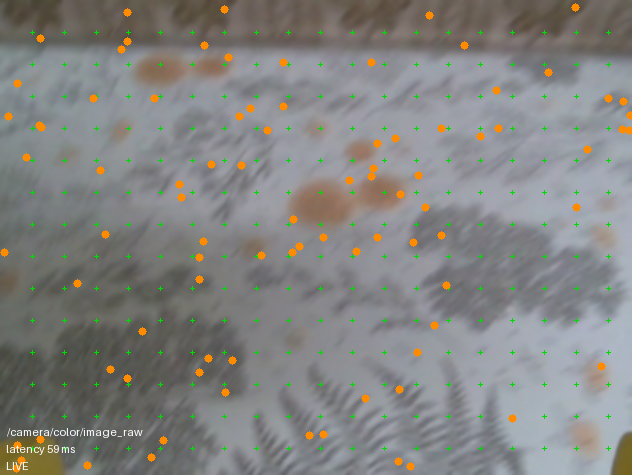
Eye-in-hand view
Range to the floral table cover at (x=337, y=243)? roughly 34.2 cm
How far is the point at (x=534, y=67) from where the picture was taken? roughly 43.8 cm
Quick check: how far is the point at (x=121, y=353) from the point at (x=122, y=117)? roughly 18.7 cm
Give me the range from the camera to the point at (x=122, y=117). roughly 40.6 cm
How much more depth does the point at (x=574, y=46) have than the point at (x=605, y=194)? roughly 11.3 cm
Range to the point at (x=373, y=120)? roughly 40.4 cm
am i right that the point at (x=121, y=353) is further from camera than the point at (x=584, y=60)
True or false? false
